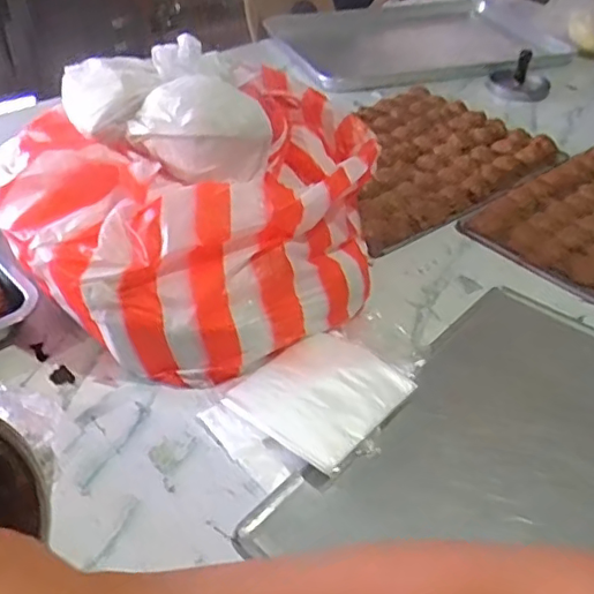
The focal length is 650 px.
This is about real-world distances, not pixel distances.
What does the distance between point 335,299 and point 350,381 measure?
0.327ft

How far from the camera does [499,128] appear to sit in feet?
3.48

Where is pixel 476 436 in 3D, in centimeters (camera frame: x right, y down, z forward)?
(17.0, 13.2, 61.3)

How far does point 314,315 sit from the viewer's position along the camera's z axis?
66.7cm

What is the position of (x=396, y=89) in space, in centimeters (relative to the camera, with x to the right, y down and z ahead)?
(18.0, -37.7, 118.4)

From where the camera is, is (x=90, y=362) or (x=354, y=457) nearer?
(x=354, y=457)

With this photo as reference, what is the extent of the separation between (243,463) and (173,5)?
1.92 meters

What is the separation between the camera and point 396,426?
0.60 metres

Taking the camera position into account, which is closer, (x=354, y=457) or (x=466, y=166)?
(x=354, y=457)

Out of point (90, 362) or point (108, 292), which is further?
point (90, 362)

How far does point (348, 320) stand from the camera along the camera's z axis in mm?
696

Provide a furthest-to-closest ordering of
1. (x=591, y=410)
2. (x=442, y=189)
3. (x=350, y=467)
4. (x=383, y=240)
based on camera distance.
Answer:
(x=442, y=189), (x=383, y=240), (x=591, y=410), (x=350, y=467)

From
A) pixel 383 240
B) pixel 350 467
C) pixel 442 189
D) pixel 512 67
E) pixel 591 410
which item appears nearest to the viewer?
pixel 350 467

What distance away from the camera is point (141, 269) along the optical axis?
1.958ft

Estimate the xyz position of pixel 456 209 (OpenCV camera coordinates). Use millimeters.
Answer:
(217, -119, 889)

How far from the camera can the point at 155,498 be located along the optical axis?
0.55m

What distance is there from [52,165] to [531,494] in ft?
1.80

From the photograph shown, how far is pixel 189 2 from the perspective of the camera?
2.22 meters

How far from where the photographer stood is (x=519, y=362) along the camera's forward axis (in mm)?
666

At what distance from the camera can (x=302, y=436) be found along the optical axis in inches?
22.83

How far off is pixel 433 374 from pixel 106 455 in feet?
1.06

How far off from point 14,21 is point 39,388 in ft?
7.17

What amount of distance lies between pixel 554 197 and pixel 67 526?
2.383 ft
